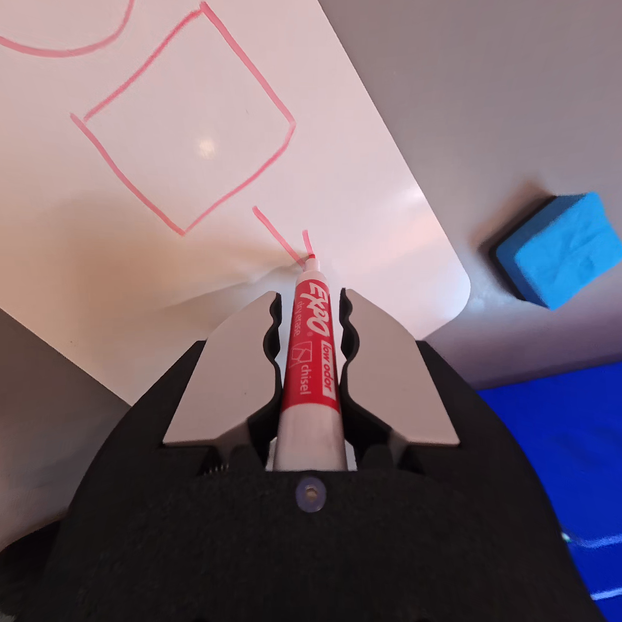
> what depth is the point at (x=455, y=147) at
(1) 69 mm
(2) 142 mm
2
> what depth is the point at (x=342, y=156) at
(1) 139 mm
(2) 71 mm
1
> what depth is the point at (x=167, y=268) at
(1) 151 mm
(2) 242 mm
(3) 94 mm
1
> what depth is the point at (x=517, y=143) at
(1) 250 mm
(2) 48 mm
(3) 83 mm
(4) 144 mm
4
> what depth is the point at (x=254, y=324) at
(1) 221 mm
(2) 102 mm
2
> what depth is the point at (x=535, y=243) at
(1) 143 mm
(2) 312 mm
1
